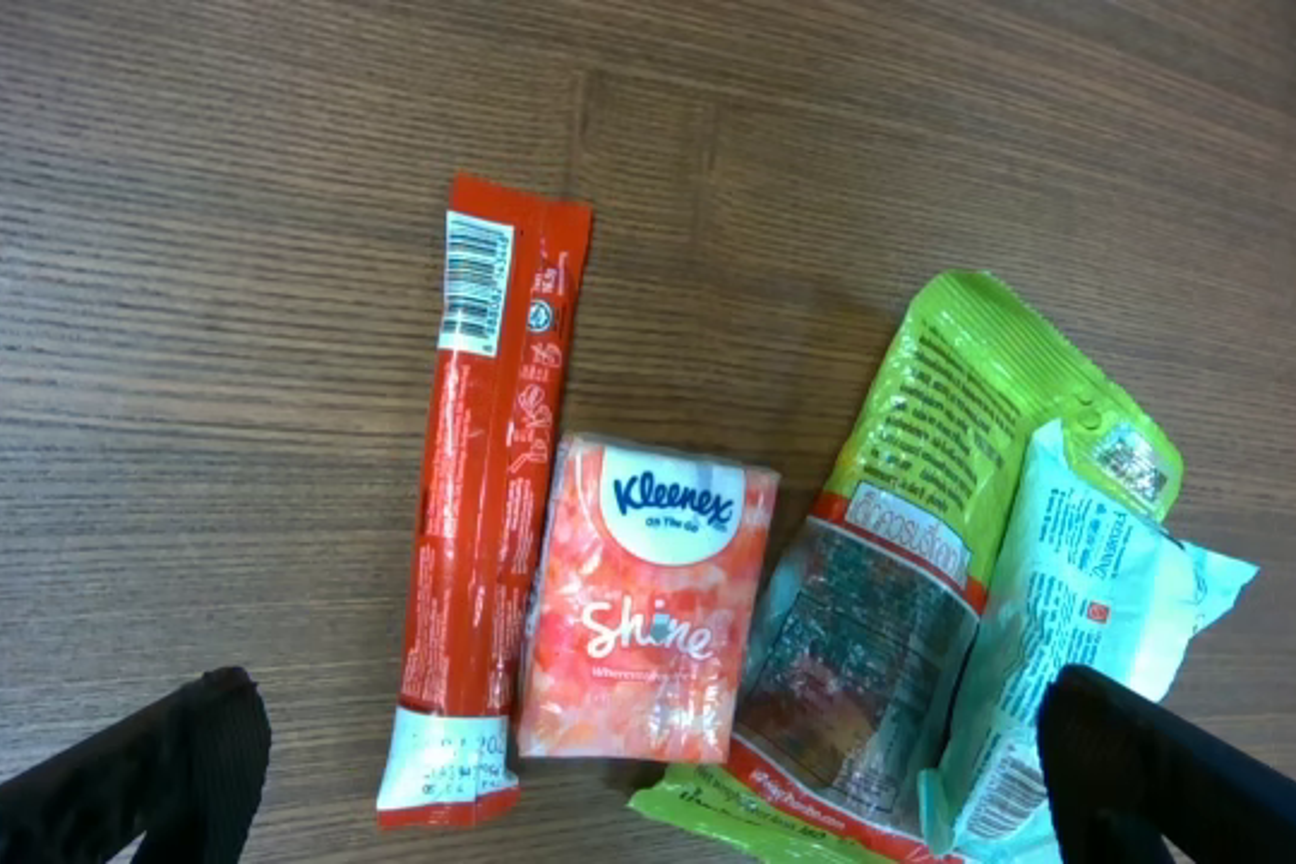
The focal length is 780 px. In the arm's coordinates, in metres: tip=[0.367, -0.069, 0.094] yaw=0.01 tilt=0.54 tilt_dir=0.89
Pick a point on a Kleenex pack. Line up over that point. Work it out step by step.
Kleenex pack: pixel (644, 598)
Going straight down, the gripper lands at: (510, 556)
Offset right in the image ≈ 0.028 m
Offset up in the image ≈ -0.008 m
Image right, in the arm's axes = (cos(yaw), sin(yaw)) = (cos(0.01), sin(0.01)) = (1.000, 0.010)
Image up, in the arm's axes = (-sin(yaw), cos(yaw)) = (-0.010, 1.000)
Move = offset right · image right + offset up · image up = 0.028 · (1.000, 0.010) + (-0.008) · (-0.010, 1.000) = (0.028, -0.008) m
Target = tip + move = (0.367, -0.069) + (0.028, -0.008) = (0.395, -0.077) m
Distance to move = √(0.028² + (-0.008)²) = 0.029 m
Lined up before the move (within 0.02 m)? 0.029 ≥ 0.02, so no
